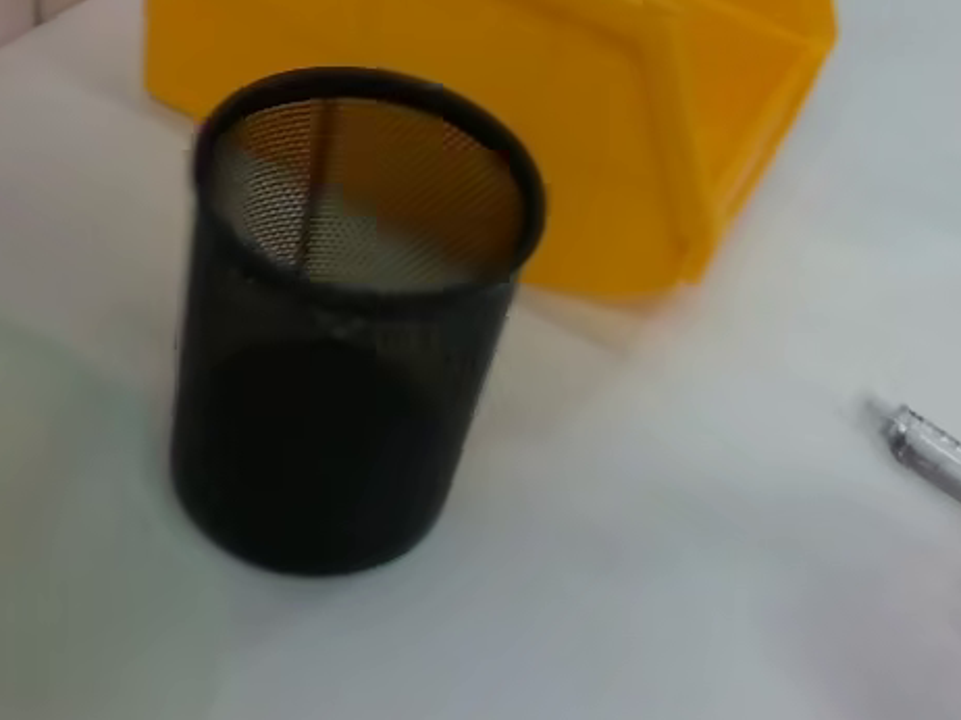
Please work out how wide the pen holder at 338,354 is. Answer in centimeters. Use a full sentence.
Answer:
The pen holder at 338,354 measures 7.5 centimeters across.
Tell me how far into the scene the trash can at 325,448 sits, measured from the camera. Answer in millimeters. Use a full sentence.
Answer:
The trash can at 325,448 lies at roughly 299 millimeters from the camera.
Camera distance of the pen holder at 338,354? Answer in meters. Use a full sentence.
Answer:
The camera sees the pen holder at 338,354 at a depth of 0.278 meters.
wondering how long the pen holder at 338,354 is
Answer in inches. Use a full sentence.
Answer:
Based on the photo, the length of the pen holder at 338,354 is estimated at 5.1 inches.
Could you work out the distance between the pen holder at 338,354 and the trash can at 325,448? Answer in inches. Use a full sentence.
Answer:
Between the pen holder at 338,354 and the trash can at 325,448, the distance is 1.3 inches.
